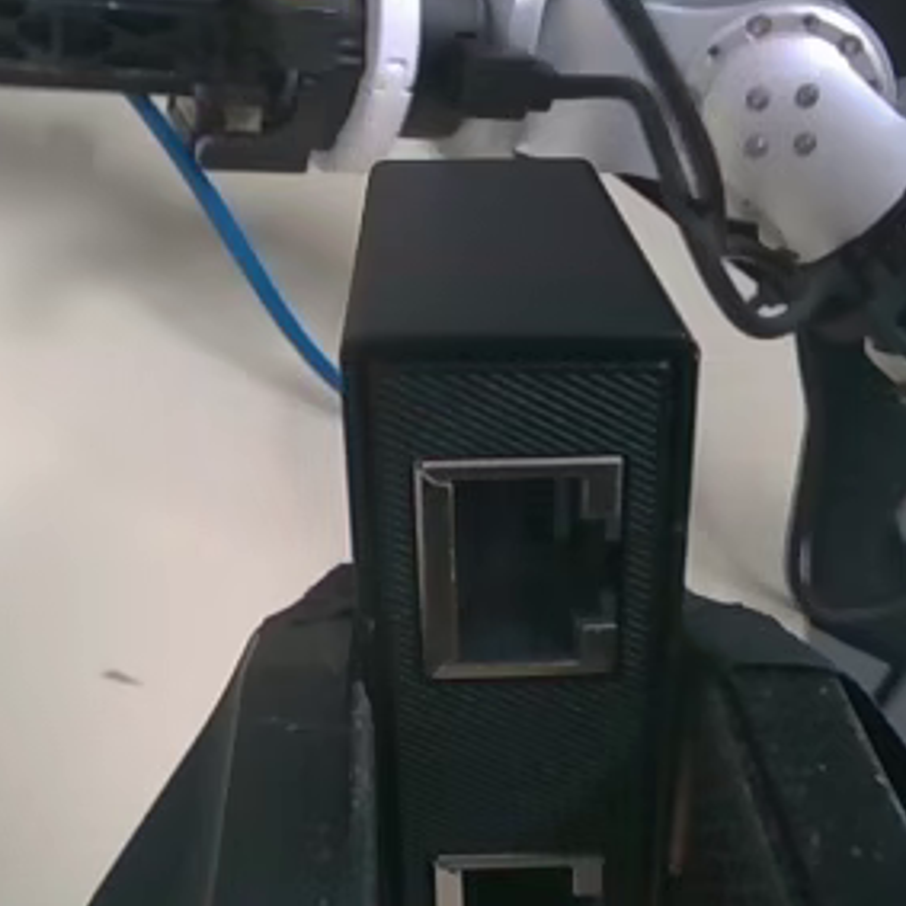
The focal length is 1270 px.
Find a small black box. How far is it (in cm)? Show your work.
Location: (520, 577)
Opposite edges: (362, 622), (678, 612)
Size in pixels = √((678 - 362)² + (622 - 612)²) = 316 px
Physical size ≈ 2.0 cm
Distance from the camera = focal length · physical size / size in pixels = 1270 · 2.0 / 316 = 8.0 cm
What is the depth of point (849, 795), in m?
0.067
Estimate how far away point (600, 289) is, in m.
0.082
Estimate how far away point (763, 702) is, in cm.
7.4
